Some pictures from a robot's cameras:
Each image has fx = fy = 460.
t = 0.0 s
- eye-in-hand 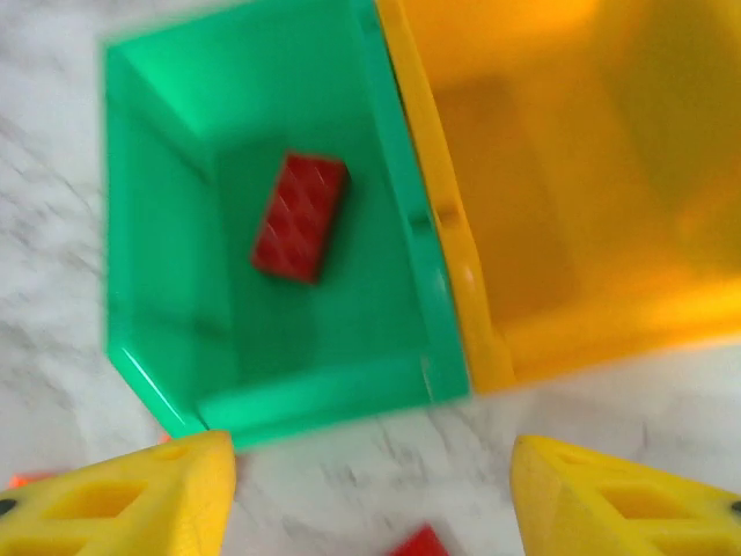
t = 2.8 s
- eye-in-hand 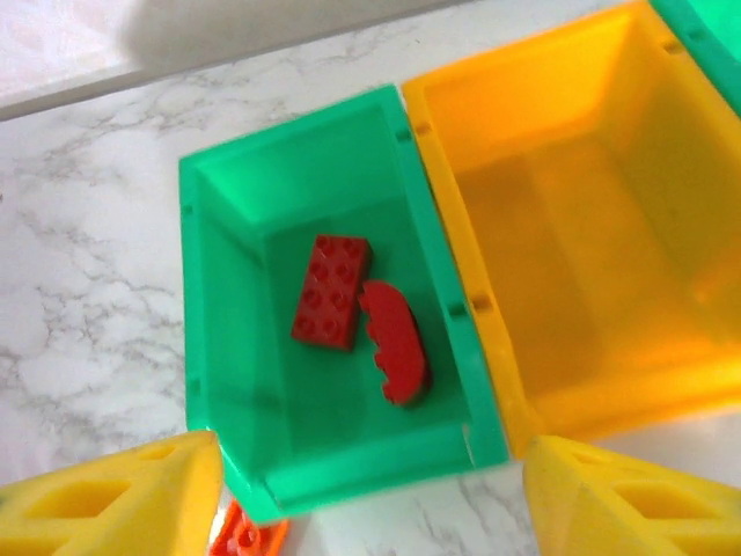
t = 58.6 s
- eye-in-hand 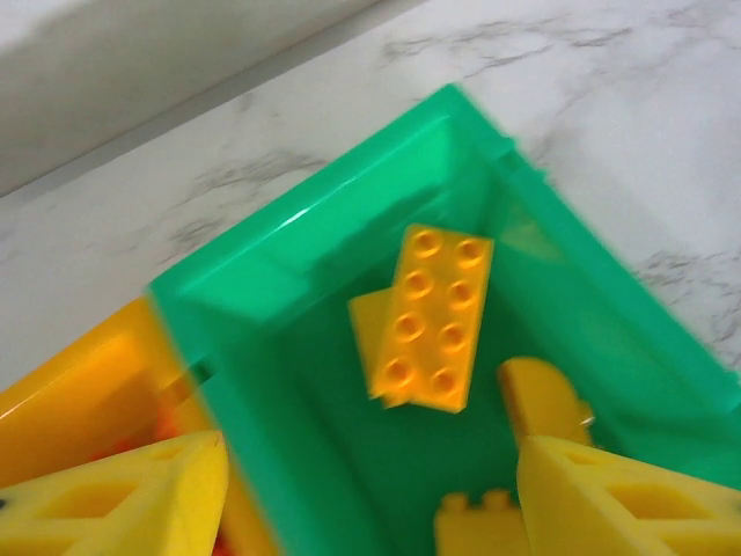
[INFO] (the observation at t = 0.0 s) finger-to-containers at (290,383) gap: 3.6 inches.
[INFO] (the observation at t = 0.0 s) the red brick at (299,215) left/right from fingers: Left: 1.4 inches.
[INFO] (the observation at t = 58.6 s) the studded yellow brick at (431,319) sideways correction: Right: 0.8 inches.
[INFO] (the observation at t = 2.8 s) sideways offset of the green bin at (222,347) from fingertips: Left: 2.7 inches.
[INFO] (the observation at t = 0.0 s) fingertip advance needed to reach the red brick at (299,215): 5.7 inches.
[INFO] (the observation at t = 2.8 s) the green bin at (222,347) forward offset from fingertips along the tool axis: 4.1 inches.
